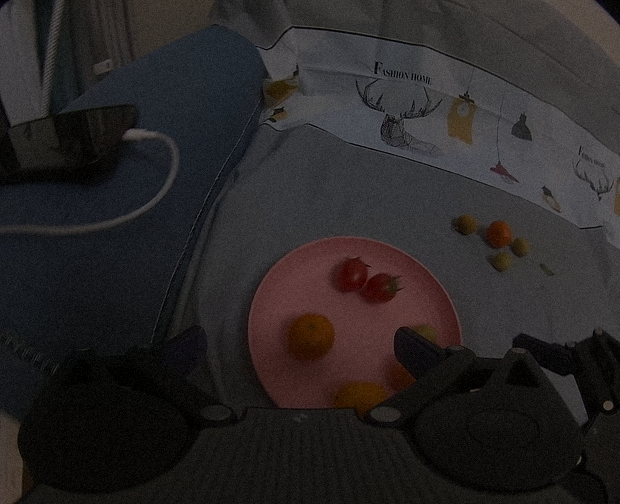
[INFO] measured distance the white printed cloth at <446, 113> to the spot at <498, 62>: 19.3 cm.
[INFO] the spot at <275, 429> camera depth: 5.5 cm.
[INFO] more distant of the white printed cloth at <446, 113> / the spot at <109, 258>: The white printed cloth at <446, 113>.
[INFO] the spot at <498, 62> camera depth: 40.5 cm.
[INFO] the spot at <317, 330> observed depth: 22.9 cm.
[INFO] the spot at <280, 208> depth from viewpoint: 33.6 cm.
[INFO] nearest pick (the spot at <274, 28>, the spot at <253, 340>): The spot at <253, 340>.
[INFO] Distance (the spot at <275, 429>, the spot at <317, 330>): 17.6 cm.
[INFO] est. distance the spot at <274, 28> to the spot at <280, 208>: 37.2 cm.
